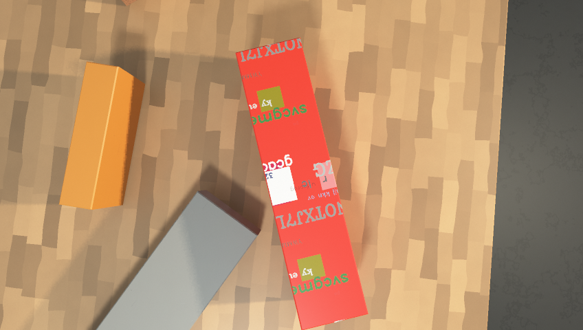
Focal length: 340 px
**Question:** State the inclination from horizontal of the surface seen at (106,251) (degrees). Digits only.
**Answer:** 0

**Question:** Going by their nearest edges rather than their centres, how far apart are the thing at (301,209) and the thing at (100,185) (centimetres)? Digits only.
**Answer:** 9

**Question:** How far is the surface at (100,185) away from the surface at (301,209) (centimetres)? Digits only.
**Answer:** 15

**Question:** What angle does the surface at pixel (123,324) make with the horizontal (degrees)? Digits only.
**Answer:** 0

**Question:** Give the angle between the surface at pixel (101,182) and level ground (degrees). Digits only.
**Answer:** 90

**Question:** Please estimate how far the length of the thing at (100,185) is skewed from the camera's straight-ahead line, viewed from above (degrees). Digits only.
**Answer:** 8

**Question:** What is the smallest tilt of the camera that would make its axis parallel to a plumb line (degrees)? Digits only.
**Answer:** 2

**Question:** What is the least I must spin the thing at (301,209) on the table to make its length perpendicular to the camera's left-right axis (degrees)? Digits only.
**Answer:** 15

